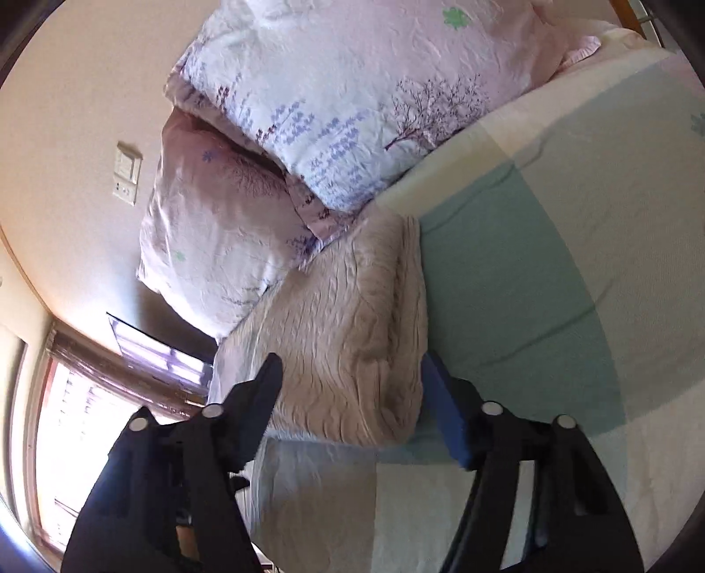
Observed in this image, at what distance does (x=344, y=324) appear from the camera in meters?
0.20

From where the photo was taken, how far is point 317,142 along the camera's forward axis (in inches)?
11.76

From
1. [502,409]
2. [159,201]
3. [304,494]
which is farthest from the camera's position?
[159,201]

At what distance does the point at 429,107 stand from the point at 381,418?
0.943 ft

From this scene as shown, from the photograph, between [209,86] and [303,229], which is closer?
[209,86]

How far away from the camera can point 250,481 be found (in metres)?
0.29

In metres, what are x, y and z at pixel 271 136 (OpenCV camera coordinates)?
(-0.107, -0.198, 0.312)

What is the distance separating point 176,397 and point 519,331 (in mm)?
3714

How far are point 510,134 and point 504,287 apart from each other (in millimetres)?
159

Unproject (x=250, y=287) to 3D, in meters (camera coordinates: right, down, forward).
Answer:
(-0.201, 0.004, 0.514)

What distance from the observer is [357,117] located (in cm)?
25.6

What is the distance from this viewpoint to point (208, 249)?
433mm

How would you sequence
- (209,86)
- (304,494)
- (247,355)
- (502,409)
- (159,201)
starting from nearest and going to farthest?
(502,409)
(304,494)
(209,86)
(159,201)
(247,355)

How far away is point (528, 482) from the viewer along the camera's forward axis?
0.09 metres

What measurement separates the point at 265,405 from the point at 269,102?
0.32 metres

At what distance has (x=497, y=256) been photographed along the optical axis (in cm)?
18.2

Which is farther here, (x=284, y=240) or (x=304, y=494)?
(x=284, y=240)

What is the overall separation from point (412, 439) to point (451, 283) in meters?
0.12

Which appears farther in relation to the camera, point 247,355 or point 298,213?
point 247,355

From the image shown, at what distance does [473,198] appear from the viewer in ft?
0.74

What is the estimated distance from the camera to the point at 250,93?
0.26 metres

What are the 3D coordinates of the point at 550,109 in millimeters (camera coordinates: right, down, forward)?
(185, -164, 160)

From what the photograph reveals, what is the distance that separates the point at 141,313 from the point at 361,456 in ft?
3.93
